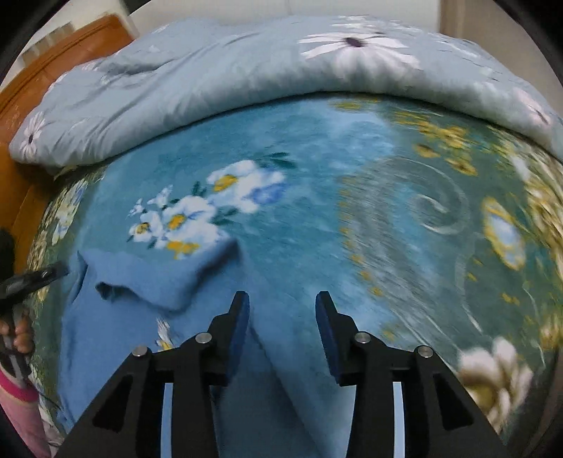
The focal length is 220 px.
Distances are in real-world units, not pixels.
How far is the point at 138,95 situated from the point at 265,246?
504 mm

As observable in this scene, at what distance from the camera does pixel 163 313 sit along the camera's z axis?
0.184 meters

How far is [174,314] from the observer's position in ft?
0.594

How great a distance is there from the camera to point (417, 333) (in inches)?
5.47

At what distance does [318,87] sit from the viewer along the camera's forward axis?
264mm

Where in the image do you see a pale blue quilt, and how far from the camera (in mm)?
(218, 78), 276 mm

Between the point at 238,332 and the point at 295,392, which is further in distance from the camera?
the point at 295,392

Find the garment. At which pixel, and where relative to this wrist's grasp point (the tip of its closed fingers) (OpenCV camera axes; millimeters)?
(155, 278), offset (-120, -2, 49)

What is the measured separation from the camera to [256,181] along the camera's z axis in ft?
0.772

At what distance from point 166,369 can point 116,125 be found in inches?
20.32

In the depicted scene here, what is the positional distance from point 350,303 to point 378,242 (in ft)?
0.197

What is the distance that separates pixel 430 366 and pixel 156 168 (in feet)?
1.301

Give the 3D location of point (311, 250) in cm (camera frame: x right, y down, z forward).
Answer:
(2.8, 0.7, 18.9)

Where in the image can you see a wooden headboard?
[49,78]

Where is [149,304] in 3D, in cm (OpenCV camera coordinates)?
(-13.8, 6.6, 19.0)

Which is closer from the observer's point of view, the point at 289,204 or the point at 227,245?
the point at 227,245

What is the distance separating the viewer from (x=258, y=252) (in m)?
0.200

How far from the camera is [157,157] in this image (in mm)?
313

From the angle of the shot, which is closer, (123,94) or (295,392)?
(295,392)

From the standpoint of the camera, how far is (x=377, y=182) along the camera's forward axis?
0.202 metres
